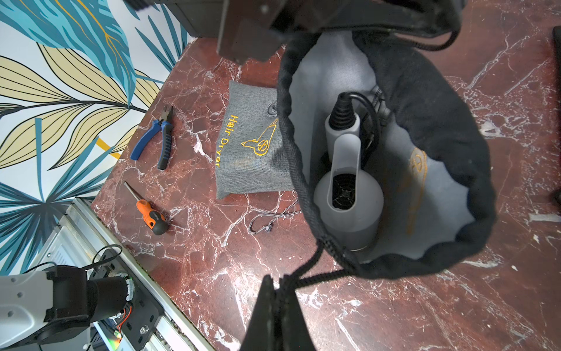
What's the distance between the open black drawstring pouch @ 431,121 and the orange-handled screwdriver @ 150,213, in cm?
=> 45.0 cm
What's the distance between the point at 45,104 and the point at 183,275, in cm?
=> 45.7 cm
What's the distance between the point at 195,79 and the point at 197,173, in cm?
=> 24.3 cm
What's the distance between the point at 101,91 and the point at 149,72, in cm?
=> 13.1 cm
